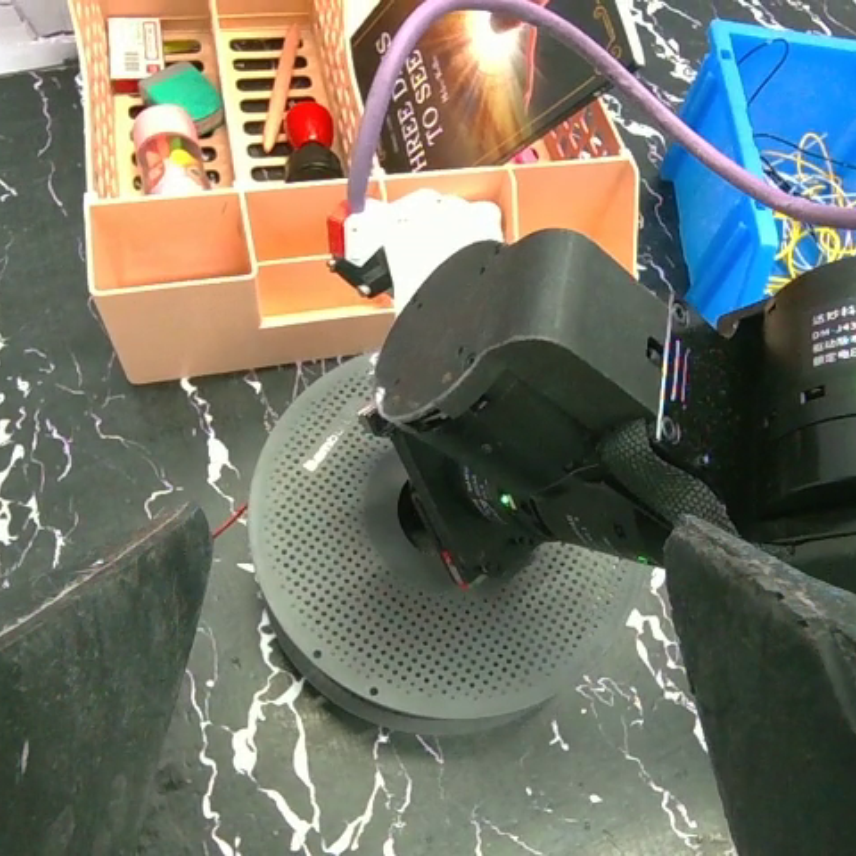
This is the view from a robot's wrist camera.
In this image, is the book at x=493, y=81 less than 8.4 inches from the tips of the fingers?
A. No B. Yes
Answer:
A
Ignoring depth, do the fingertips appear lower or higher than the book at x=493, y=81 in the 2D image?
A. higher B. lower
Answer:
B
